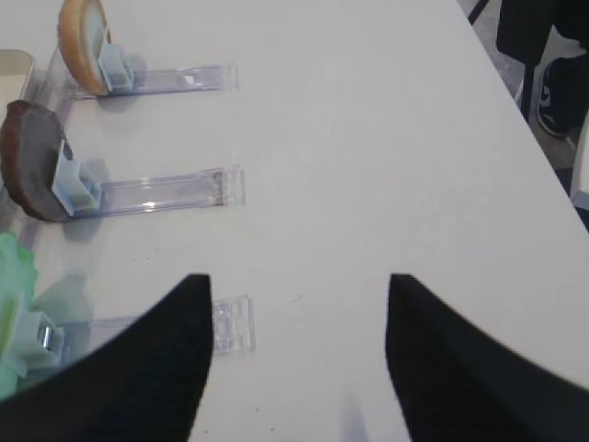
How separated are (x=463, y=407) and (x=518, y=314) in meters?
0.297

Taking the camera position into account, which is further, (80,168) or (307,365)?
(80,168)

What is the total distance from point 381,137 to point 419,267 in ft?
0.459

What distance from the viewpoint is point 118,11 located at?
56.1 cm

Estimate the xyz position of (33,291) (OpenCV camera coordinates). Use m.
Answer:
(-0.176, 0.047, 0.321)

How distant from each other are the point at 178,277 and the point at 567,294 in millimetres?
287

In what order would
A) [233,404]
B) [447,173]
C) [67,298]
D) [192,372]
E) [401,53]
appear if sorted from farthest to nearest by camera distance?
1. [401,53]
2. [447,173]
3. [67,298]
4. [233,404]
5. [192,372]

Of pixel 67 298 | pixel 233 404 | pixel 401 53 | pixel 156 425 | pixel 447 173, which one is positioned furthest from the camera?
pixel 401 53

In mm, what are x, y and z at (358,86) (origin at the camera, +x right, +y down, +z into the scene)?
(66, -138, 479)

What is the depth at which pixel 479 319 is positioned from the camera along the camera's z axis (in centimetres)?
33.3

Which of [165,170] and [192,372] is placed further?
[165,170]

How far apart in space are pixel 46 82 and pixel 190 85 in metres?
0.147

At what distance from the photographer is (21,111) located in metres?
0.325

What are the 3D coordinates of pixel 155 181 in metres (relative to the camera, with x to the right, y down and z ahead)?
(-0.121, -0.034, 0.408)

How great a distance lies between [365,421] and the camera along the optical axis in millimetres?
295

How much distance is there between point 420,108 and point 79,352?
1.189 feet

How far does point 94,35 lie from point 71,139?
0.096 metres

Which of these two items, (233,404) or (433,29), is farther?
(433,29)

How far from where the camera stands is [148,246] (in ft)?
1.216

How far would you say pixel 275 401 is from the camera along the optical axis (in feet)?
0.993

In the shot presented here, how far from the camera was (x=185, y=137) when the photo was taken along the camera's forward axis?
1.440 ft

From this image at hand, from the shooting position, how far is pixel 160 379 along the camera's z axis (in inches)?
3.25

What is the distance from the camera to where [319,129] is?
44.3 centimetres
